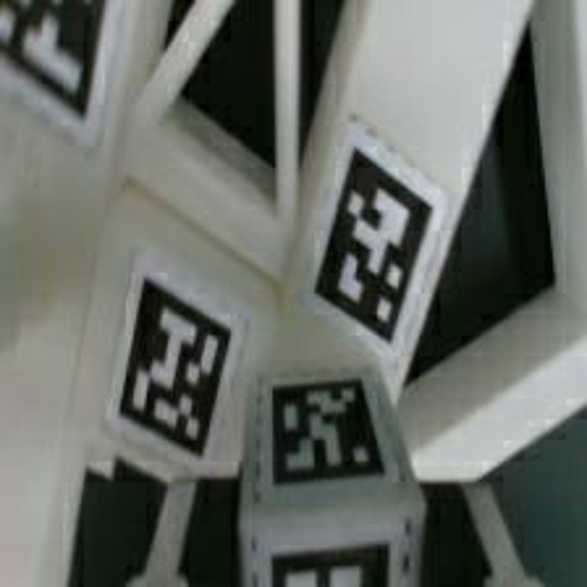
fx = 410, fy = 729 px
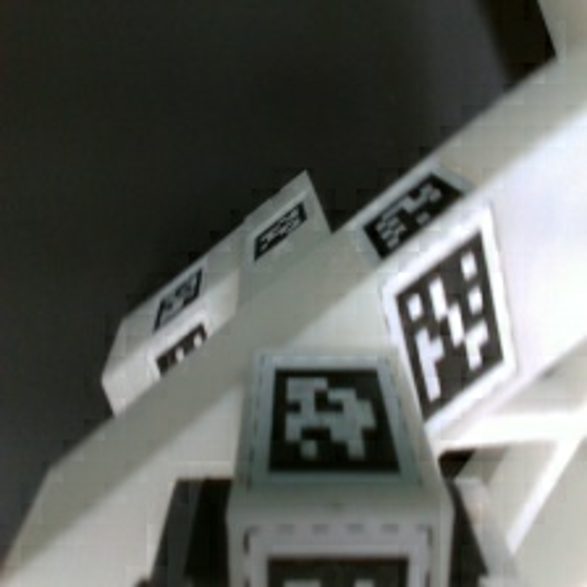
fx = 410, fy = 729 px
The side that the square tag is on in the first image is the left.
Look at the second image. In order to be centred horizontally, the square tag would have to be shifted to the left.
